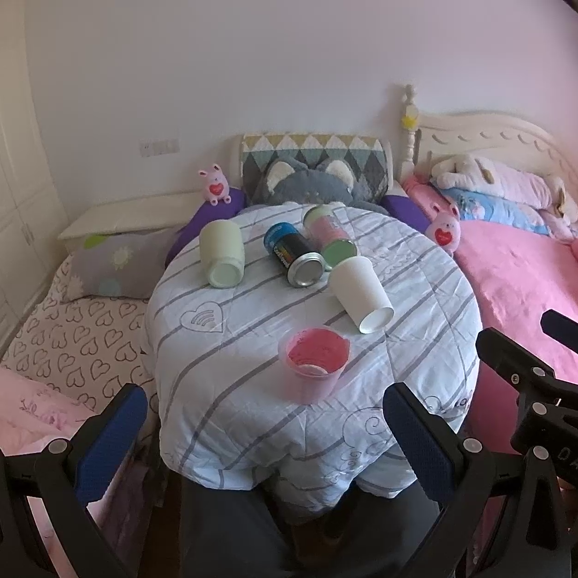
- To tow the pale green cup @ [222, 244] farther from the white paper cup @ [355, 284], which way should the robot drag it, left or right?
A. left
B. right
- A.
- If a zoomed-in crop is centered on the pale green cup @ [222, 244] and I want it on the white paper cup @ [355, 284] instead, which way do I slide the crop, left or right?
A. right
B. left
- A.
